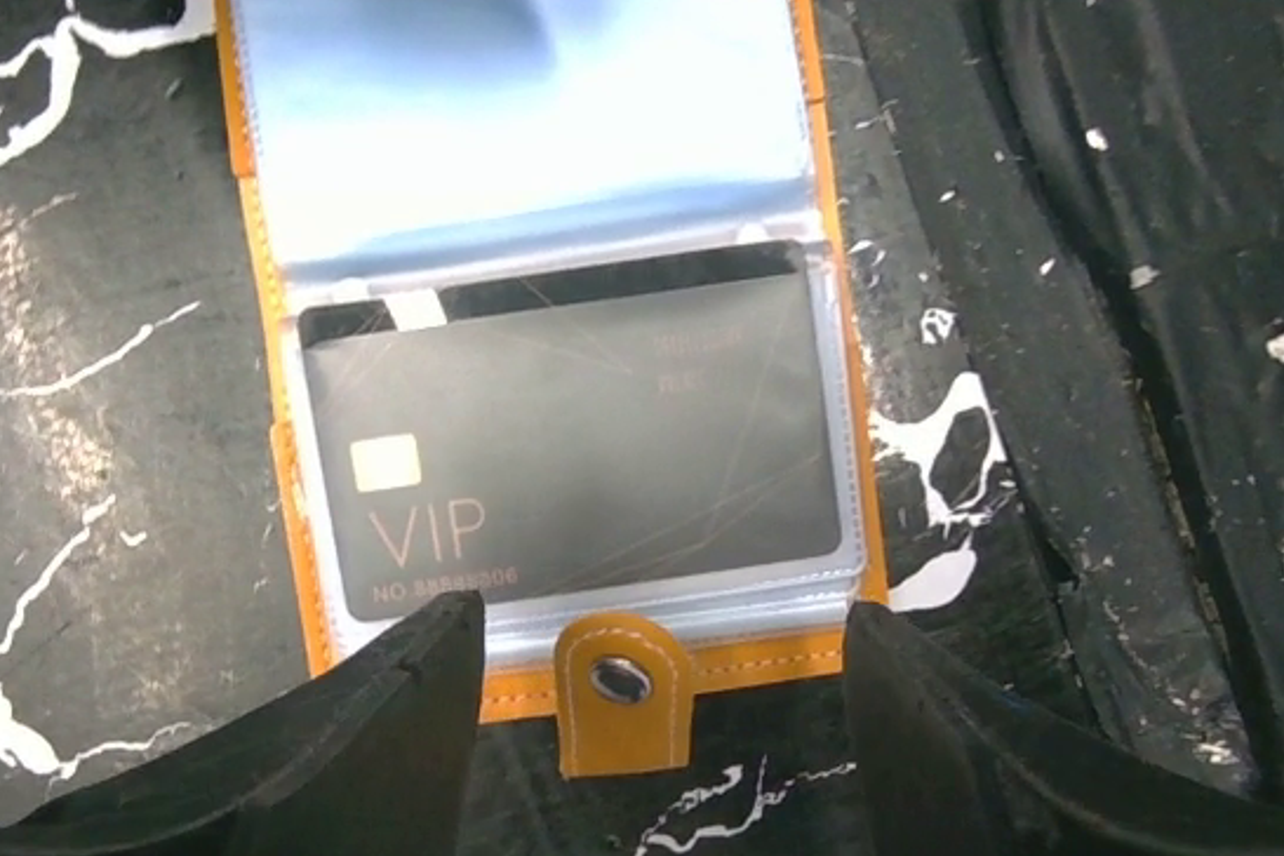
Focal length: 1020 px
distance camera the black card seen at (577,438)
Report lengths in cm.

Roughly 17.4 centimeters.

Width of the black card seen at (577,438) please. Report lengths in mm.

My estimate is 54 millimeters.

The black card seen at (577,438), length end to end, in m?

It measures roughly 0.087 meters.

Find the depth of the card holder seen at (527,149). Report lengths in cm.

Estimated at 17.4 centimeters.

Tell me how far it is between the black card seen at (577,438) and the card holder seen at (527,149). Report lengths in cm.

5.0 centimeters

